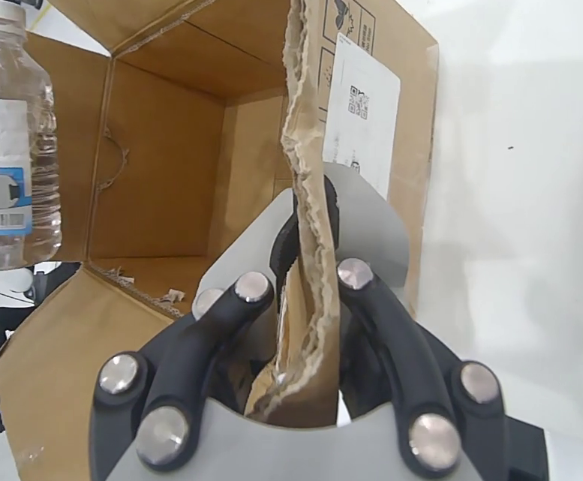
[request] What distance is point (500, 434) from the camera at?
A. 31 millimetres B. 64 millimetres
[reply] B. 64 millimetres
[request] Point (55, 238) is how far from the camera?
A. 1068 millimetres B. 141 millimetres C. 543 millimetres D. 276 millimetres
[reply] D. 276 millimetres
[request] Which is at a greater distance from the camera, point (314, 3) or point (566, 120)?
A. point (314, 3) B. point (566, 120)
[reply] B. point (566, 120)
